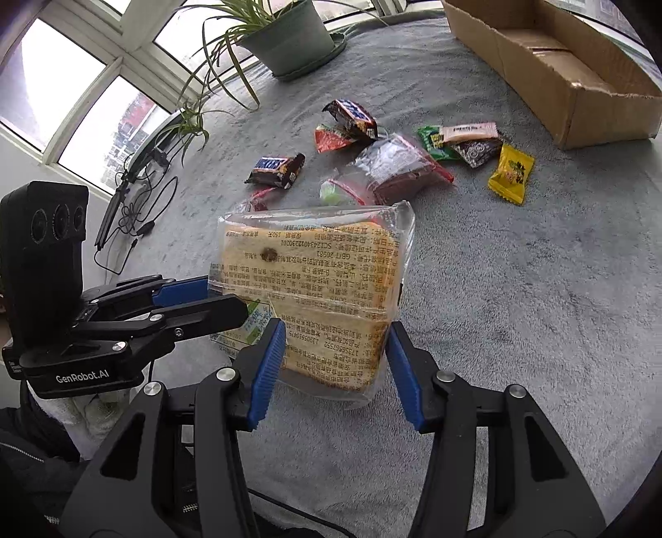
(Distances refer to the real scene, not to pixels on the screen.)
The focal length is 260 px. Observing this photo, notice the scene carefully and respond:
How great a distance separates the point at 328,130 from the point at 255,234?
0.134 meters

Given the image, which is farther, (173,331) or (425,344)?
(425,344)

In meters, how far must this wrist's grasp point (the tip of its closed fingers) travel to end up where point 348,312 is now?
0.023

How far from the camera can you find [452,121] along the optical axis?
6.95 inches

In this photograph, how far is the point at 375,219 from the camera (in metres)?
0.112

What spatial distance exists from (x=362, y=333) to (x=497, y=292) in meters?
0.085

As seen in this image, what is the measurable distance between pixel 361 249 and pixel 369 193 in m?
0.064

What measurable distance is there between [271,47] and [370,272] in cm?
38.8

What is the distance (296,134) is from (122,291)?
24.2 centimetres

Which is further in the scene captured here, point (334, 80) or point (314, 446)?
point (334, 80)

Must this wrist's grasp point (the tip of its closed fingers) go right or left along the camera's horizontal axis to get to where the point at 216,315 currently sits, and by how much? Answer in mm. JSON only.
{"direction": "left", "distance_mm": 60}

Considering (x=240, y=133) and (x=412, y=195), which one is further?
(x=240, y=133)

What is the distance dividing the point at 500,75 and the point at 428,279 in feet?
0.739

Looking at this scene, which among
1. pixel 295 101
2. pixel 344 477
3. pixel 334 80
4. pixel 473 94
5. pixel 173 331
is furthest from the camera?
pixel 295 101

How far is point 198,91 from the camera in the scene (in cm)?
63.1

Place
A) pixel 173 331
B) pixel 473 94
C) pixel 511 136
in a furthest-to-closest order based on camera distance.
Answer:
1. pixel 473 94
2. pixel 511 136
3. pixel 173 331

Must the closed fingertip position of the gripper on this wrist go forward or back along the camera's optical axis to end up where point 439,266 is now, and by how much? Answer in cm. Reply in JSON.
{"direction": "forward", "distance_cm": 2.0}

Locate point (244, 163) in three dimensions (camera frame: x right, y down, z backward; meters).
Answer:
(-0.116, -0.130, -0.306)

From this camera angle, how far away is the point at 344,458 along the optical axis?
5.15 inches

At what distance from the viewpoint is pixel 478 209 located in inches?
5.77

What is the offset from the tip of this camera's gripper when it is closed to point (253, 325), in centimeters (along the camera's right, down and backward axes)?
(-4.6, -0.1, -0.7)

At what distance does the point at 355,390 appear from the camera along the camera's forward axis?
0.375ft

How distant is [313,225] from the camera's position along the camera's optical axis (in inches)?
4.72

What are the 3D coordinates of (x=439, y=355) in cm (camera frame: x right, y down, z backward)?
(6.2, 5.4, -13.1)

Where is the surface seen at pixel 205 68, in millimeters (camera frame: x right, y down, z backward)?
(-408, -620, -564)

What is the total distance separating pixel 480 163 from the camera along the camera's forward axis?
0.150 metres

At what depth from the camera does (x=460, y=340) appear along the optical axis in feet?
0.420
